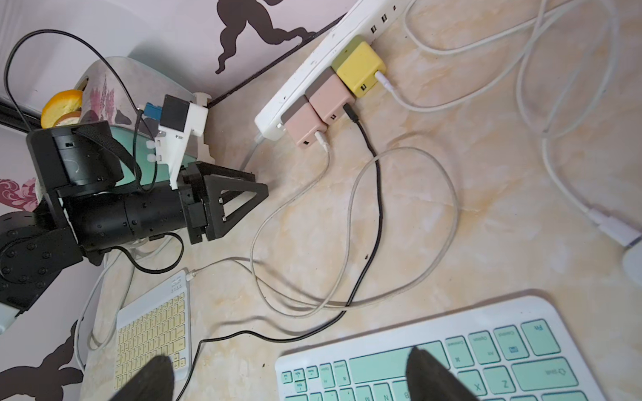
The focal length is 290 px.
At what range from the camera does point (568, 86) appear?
0.244 m

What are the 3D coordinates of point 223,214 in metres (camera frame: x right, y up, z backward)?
(-0.117, -0.015, -0.325)

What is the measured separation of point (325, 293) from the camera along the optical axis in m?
0.309

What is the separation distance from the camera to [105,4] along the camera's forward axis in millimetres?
401

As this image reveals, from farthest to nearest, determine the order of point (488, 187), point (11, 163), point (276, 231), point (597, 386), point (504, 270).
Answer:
point (11, 163), point (276, 231), point (488, 187), point (504, 270), point (597, 386)

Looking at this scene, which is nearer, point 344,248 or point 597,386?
point 597,386

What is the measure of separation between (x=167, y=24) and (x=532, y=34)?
47.7 centimetres

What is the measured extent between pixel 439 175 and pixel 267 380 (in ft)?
0.902

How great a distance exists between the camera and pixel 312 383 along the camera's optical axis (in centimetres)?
28.4

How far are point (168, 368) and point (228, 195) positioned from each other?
0.292 m

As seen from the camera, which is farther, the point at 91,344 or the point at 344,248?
the point at 91,344

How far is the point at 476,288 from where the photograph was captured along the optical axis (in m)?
0.238

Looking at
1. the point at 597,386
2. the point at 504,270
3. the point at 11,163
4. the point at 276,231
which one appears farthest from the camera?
the point at 11,163

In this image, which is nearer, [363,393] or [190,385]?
[363,393]

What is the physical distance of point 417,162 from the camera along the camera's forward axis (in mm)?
294

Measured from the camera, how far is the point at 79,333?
2.057 ft

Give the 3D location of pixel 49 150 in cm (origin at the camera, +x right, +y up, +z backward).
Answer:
(-25.9, 4.5, -24.4)

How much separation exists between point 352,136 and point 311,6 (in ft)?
0.709

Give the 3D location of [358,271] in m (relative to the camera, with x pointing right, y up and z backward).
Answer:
(0.036, -0.067, -0.295)

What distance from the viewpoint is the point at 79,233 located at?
0.270 metres

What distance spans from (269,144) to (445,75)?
238 millimetres

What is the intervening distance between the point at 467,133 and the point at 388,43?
0.149 metres

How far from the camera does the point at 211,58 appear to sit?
0.497 meters
